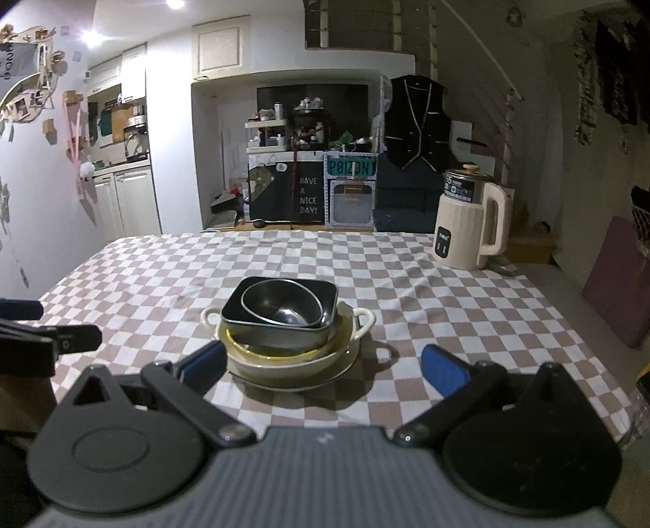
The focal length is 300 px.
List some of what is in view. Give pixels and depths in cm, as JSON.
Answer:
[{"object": "square dish", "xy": [321, 291], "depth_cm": 38.0}]

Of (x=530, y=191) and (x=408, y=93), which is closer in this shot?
(x=408, y=93)

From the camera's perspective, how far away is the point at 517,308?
48.9 cm

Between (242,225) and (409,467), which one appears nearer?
(409,467)

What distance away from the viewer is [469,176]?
0.56 meters

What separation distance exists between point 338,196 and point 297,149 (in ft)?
1.56

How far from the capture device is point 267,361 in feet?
1.03

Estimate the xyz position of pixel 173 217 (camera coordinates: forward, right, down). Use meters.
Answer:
(2.289, -1.272, -0.496)

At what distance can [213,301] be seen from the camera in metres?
0.53

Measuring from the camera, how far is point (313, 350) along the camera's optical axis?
1.079ft

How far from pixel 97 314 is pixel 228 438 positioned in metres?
0.60

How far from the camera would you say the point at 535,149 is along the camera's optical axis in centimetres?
213.5

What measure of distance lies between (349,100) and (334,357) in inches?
95.82

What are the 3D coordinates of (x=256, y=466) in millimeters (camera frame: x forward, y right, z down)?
(46, -12, 34)

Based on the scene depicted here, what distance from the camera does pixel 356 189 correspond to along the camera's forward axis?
214.9 centimetres

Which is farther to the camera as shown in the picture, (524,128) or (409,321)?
(524,128)

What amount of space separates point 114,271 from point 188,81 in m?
1.90

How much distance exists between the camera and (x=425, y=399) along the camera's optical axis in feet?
1.08
